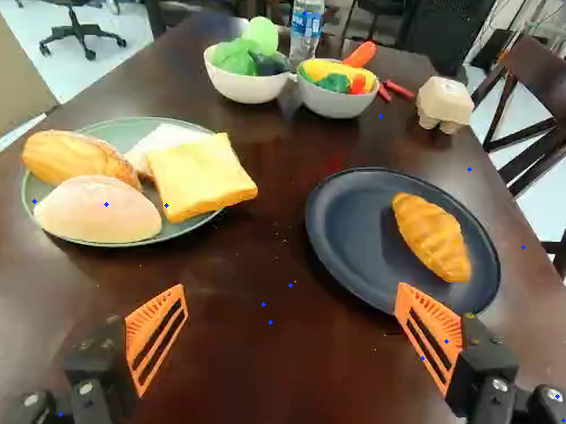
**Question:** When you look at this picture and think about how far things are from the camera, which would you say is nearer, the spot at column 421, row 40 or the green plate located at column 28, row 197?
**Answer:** The green plate located at column 28, row 197.

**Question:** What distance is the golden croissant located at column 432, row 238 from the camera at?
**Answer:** Approximately 0.319 m.

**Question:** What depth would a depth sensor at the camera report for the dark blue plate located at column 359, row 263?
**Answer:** Approximately 0.316 m.

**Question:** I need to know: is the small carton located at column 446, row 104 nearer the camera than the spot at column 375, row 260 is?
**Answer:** No.

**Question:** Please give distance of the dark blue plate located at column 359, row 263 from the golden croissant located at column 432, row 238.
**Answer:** Approximately 0.095 m.

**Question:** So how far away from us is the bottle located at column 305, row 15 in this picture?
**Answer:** Approximately 0.585 m.

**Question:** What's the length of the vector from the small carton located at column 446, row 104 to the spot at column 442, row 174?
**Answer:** Approximately 0.174 m.

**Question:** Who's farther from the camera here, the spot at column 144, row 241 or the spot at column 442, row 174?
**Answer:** The spot at column 442, row 174.

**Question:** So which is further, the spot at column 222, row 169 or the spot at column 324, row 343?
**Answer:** The spot at column 222, row 169.

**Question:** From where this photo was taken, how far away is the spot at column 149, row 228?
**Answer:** Approximately 0.291 m.

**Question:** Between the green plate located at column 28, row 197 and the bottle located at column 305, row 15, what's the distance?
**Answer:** Approximately 0.579 m.

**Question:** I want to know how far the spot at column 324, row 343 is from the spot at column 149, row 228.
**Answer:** Approximately 0.219 m.

